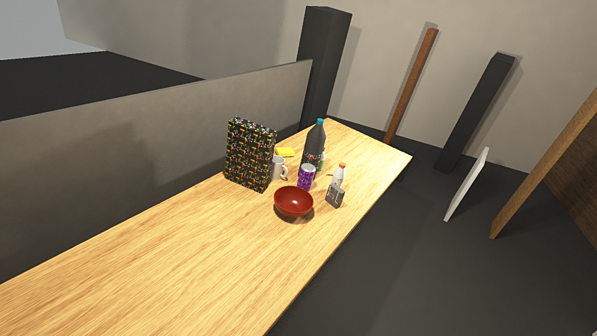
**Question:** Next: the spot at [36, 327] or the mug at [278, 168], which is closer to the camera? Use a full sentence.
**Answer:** For the spot at [36, 327] versus the mug at [278, 168], closer to the camera is the spot at [36, 327].

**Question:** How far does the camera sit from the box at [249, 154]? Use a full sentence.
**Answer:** The distance from the camera to the box at [249, 154] is 124 centimeters.

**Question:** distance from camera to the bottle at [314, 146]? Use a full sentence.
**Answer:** The distance between the lens and the bottle at [314, 146] is 134 centimeters.

